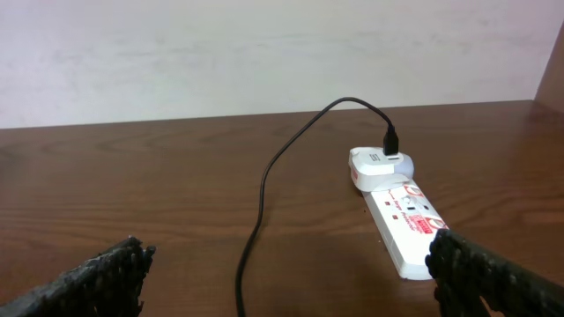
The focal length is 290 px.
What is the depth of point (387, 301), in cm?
24.6
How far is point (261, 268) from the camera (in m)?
0.284
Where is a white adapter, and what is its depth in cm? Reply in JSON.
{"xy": [374, 165], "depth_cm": 33.2}
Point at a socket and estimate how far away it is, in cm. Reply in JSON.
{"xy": [407, 219], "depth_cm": 29.4}
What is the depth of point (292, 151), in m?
0.479
